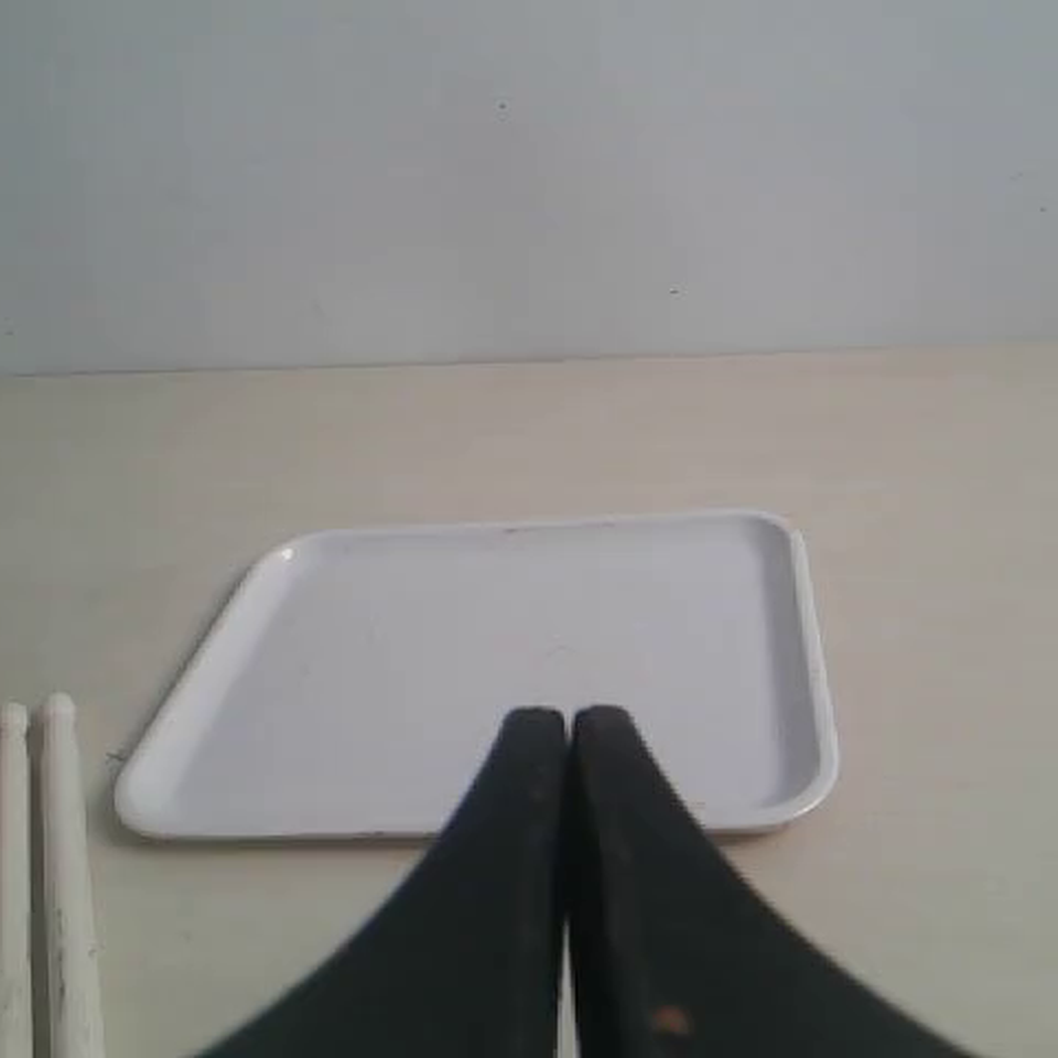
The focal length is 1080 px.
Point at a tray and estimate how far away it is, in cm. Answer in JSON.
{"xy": [340, 699], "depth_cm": 44.2}
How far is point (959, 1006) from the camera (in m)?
0.299
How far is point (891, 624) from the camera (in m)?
0.442
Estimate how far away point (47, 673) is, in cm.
49.1
